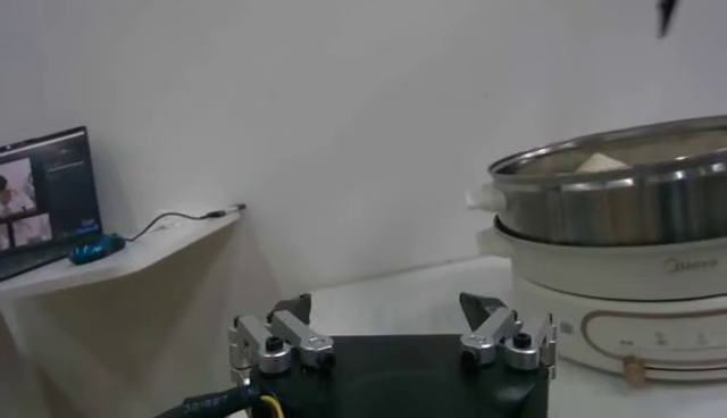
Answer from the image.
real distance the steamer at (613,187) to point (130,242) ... 75 cm.
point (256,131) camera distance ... 78 cm.
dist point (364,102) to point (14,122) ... 80 cm.
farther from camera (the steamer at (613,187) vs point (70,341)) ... Point (70,341).
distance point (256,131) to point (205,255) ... 31 cm.
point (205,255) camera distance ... 86 cm.
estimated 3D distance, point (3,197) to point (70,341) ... 39 cm.
